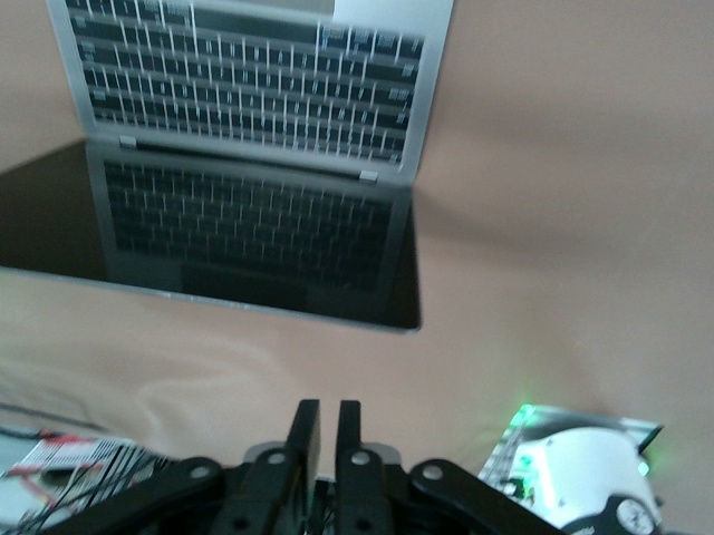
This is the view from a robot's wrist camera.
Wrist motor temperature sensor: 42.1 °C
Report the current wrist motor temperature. The wrist motor temperature is 42.1 °C.
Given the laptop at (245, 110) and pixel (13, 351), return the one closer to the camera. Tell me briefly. Should be the laptop at (245, 110).
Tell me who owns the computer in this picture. I can't tell who owns it from the photo.
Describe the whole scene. An open laptop lies on a plain beige surface, with its keyboard reflected in its dark, glossy screen. Black gripper fingers reach in from the bottom edge. A white device with glowing green lights sits at the lower right, and a partly visible item with red, white and black markings is at the lower left.
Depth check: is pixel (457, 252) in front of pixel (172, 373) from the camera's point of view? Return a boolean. True
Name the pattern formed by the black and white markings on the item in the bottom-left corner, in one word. Striped
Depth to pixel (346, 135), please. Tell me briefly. 37.2 cm from the camera.
